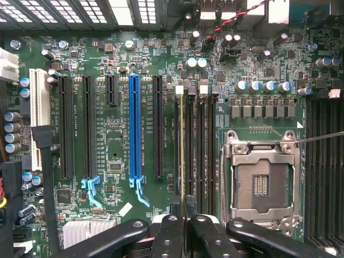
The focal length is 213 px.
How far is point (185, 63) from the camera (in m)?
0.193
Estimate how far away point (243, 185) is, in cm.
19.6
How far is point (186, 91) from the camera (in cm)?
18.8
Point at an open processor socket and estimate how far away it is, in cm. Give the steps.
Position in the image: (261, 177)
Edges: (231, 183), (299, 182)
Apparent span = √((299 − 231)² + (183 − 182)²) = 68 px
Physical span ≈ 6.6 cm
Distance = focal length × physical span ÷ apparent span = 213 × 6.6 ÷ 68 = 20.7 cm
